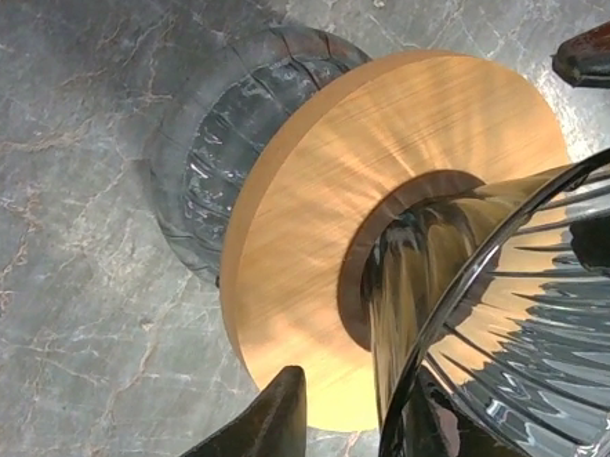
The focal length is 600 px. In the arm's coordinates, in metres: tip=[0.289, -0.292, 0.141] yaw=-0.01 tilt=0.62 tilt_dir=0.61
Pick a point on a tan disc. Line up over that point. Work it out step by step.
Tan disc: pixel (427, 111)
Going straight down, the gripper lands at: (310, 331)
Offset right in the picture ≈ 0.035 m
Offset up in the picture ≈ 0.056 m
Picture right, in the arm's axes = (cos(yaw), sin(yaw)) = (cos(-0.01), sin(-0.01)) = (1.000, -0.010)
Picture up, in the arm's axes = (-sin(yaw), cos(yaw)) = (0.010, 1.000)
Move = offset right · picture right + offset up · picture up = 0.035 · (1.000, -0.010) + 0.056 · (0.010, 1.000) = (0.036, 0.056) m
New position = tip + move = (0.289, -0.292) + (0.036, 0.056) = (0.325, -0.236) m
Distance to move = √(0.036² + 0.056²) = 0.067 m
Lined up before moving (within 0.02 m)? 0.067 ≥ 0.02, so no
